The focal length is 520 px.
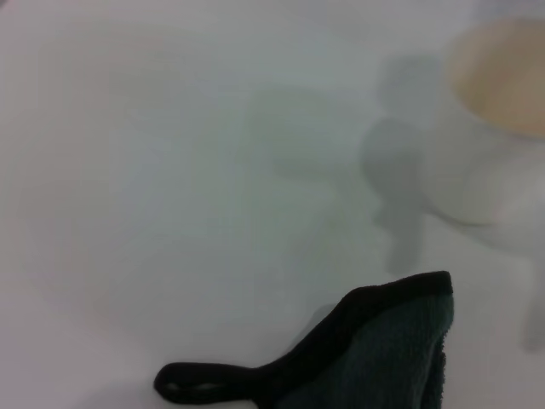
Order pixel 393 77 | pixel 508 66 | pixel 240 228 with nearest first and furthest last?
pixel 508 66 → pixel 240 228 → pixel 393 77

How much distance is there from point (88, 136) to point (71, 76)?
5.0cm

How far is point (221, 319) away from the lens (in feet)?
0.786

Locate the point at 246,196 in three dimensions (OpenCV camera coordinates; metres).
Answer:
(-0.011, -0.005, 0.274)

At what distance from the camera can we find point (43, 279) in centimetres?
24.9

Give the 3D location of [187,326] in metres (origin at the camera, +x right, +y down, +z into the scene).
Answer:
(-0.036, 0.055, 0.238)

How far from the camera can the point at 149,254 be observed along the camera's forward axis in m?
0.256

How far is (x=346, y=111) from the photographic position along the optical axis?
304 mm

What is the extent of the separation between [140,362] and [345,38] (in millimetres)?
231

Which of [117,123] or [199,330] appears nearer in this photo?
[199,330]

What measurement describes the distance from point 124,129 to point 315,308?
148mm

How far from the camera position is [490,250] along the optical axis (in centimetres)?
25.9

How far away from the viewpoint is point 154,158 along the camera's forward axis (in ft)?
0.939

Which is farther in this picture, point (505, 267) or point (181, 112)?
point (181, 112)

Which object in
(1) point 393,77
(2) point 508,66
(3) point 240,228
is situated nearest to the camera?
(2) point 508,66

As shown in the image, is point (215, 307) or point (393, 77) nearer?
point (215, 307)

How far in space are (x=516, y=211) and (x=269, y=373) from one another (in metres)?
0.153

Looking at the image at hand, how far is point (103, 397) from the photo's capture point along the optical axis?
0.222 m

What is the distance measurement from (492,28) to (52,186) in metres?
0.224

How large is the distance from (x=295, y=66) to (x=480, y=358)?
19.5 cm

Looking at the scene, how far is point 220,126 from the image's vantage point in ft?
0.976

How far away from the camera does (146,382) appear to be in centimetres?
22.5

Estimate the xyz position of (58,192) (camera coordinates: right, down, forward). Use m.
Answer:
(-0.109, -0.008, 0.274)
